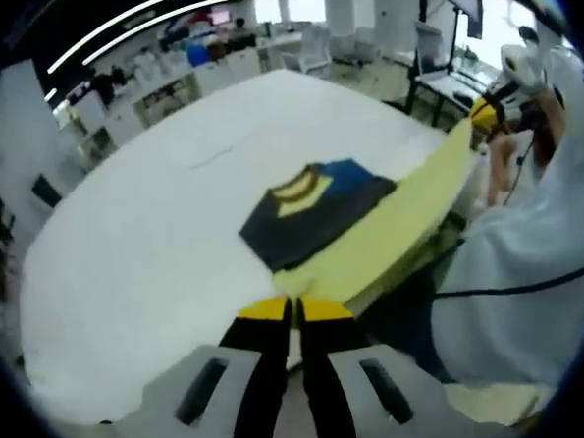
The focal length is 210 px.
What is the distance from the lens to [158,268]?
1.297 feet

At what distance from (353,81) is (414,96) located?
249.9cm

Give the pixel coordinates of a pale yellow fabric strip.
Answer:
(401, 219)

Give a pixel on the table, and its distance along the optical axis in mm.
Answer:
(166, 234), 447 mm

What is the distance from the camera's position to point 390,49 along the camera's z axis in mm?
2969

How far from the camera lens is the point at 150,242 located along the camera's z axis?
0.439 m

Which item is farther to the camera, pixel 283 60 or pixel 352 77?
pixel 352 77

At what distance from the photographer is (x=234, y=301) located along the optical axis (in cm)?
34.7

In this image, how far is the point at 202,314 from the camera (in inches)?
13.17

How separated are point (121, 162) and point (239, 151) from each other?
25.70 inches

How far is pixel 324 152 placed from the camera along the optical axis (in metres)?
0.544

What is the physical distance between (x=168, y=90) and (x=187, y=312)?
15.112ft

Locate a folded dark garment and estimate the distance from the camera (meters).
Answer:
[308, 219], 0.427 meters

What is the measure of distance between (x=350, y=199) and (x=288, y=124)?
0.374 m

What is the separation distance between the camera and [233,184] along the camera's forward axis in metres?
0.513

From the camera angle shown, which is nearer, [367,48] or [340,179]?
[340,179]

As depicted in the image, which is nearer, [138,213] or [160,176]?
[138,213]

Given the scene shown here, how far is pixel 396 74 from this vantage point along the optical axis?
2859 millimetres

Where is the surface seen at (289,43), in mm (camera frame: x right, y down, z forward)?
(-39, -2425, 2143)

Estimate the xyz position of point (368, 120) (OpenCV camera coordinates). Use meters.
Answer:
(0.264, -0.336, 0.624)
